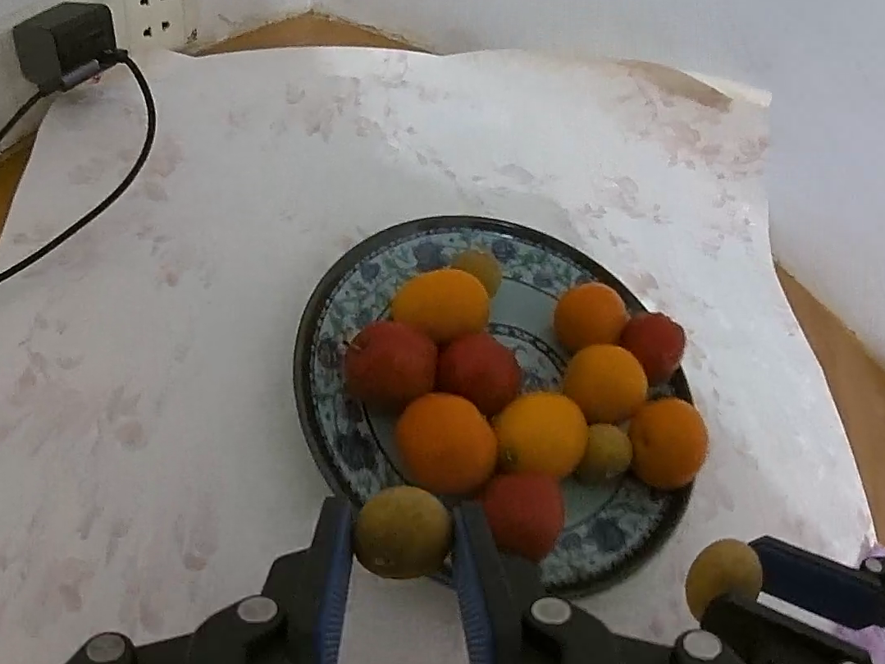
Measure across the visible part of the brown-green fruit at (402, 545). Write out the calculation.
Real span ≈ 2.2 cm
Edges: (402, 486), (402, 579)
Span in the image = 579 - 486 = 93 px
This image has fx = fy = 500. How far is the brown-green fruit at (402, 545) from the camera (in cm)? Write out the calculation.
Distance = focal length * real span / span in the image = 500 * 2.2 / 93 = 11.8 cm
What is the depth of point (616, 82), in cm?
30.3
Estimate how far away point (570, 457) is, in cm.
16.6
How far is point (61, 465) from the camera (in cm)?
15.7
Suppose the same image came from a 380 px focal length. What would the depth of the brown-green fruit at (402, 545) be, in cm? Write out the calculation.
Distance = focal length * real span / span in the image = 380 * 2.2 / 93 = 9.0 cm
